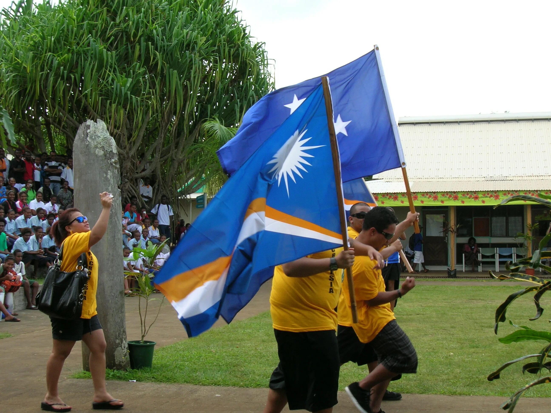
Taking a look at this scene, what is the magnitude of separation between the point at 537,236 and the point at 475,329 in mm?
13355

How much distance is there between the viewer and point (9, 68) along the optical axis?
16.4 meters

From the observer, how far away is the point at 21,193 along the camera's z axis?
1512cm

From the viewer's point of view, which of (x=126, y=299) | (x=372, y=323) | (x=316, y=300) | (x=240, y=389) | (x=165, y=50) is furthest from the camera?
(x=165, y=50)

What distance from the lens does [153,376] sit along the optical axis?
20.3 ft

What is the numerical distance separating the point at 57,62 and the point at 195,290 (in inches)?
552

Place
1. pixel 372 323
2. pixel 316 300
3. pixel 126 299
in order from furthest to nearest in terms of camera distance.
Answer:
pixel 126 299 → pixel 372 323 → pixel 316 300

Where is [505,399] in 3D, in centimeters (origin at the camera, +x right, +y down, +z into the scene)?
(204, 171, 527)

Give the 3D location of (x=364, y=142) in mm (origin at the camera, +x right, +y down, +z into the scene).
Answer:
(777, -564, 5191)

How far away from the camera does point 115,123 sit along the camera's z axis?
675 inches

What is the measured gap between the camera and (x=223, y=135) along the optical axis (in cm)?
1653

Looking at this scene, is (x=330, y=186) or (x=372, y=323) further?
(x=372, y=323)

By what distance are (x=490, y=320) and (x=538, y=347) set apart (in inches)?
112

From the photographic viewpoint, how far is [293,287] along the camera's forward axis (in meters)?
3.85

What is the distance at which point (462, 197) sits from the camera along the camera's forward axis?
2019cm

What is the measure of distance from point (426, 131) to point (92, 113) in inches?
573

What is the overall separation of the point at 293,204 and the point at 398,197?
17.2 metres

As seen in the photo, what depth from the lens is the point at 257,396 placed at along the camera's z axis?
5.53m

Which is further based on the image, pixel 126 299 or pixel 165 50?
pixel 165 50

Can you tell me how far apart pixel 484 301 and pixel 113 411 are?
10.1m

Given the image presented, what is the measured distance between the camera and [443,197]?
20.3 metres

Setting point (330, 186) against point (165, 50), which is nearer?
point (330, 186)

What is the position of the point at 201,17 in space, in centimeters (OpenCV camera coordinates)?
(-232, -591, 1858)
